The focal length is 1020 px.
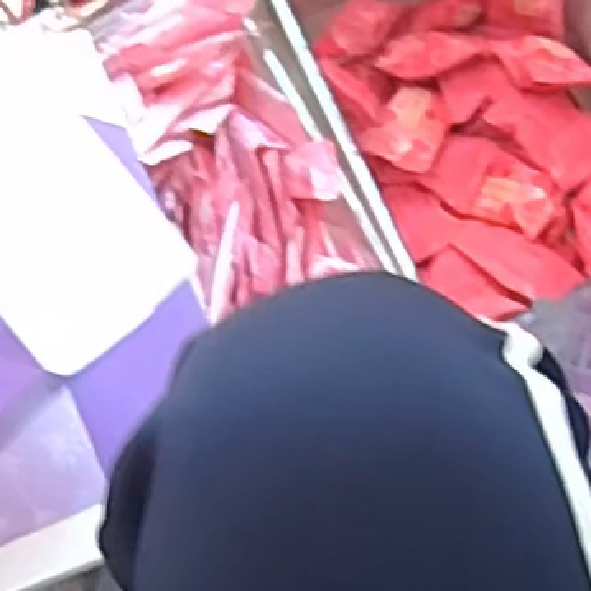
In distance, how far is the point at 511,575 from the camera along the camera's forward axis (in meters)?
0.293

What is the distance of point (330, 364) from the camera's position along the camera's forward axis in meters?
0.298

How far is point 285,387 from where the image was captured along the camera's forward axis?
299mm

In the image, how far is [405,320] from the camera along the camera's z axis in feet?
0.973

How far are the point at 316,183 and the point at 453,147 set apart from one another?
16.3cm

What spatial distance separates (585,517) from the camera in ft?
0.951

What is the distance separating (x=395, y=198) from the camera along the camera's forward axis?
0.702m

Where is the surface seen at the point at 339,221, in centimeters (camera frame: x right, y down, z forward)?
(2.7, -4.2, 61.6)

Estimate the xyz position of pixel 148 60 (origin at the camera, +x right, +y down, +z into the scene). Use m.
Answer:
(-0.078, -0.123, 0.582)

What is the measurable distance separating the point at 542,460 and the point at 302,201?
1.146 ft

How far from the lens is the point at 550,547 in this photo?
0.290 meters

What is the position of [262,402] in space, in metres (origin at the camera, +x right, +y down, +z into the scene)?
(-0.009, 0.032, 0.300)

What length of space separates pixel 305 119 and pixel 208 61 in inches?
2.38

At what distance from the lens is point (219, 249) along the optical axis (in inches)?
22.47

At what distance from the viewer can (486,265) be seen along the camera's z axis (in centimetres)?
67.1
